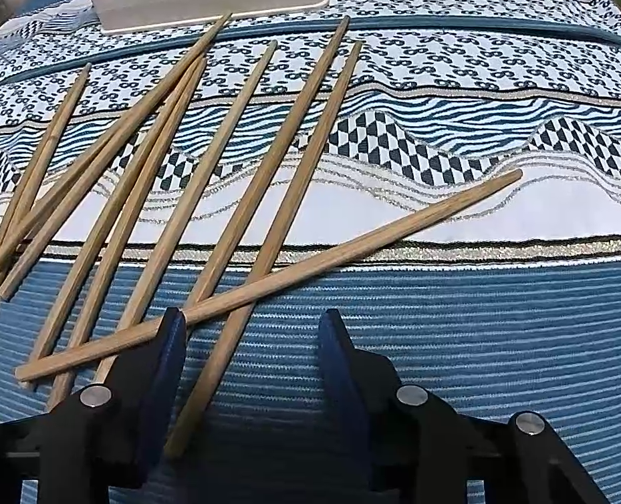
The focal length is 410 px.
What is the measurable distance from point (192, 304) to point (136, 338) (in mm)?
26

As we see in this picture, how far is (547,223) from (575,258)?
20mm

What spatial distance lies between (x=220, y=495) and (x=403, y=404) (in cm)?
8.4

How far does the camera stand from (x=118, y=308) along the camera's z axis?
0.16 metres

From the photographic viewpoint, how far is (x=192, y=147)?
20.3 centimetres

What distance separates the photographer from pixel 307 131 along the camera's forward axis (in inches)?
7.96

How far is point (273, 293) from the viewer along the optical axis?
0.16 m

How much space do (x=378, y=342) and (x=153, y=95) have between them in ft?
0.61

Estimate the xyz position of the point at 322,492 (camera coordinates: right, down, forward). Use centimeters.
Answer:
(0.7, 8.2, 12.3)

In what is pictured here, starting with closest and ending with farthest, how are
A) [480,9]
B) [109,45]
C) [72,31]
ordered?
[480,9], [109,45], [72,31]

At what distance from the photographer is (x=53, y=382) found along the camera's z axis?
0.476 feet

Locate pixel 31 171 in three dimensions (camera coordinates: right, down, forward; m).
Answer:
(-0.170, -0.048, 0.207)

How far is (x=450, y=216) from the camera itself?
17.0cm

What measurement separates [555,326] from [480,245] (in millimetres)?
47

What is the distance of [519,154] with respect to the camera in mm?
183

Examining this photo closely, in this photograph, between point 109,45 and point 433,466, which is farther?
point 109,45

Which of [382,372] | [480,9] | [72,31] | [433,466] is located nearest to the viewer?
[433,466]

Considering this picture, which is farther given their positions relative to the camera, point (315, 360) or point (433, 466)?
point (315, 360)

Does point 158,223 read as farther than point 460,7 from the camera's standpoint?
No

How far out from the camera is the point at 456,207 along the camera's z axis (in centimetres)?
17.2

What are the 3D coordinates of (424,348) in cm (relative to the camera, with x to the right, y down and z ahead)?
(4.3, 3.6, 14.5)

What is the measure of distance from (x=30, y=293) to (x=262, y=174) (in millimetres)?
130

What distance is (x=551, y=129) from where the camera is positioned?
0.19m
